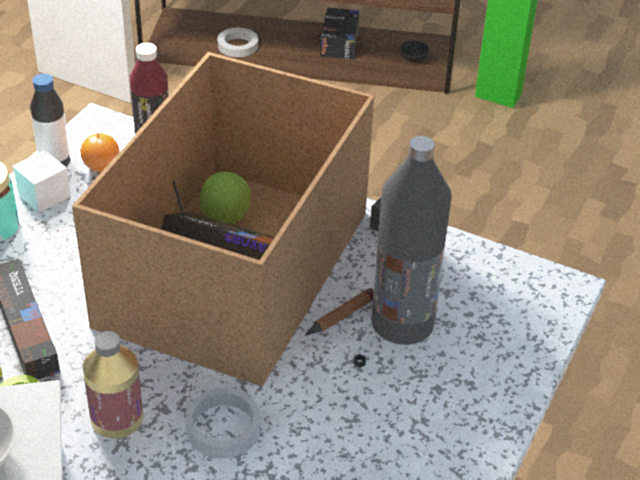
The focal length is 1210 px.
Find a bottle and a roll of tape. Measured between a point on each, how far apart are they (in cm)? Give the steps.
Bottle: at (112, 387), depth ≈ 144.6 cm
Roll of tape: at (226, 445), depth ≈ 147.7 cm
Offset across the image ≈ 15.4 cm
Depth offset = 147.7 - 144.6 = 3.1 cm
Total distance = √(offset across the image² + depth offset²) = √(15.4² + 3.1²) = 15.7 cm
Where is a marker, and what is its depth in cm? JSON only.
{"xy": [341, 312], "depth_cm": 166.2}
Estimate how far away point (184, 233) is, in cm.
163.0
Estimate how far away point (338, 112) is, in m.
1.732
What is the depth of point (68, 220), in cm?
181.1
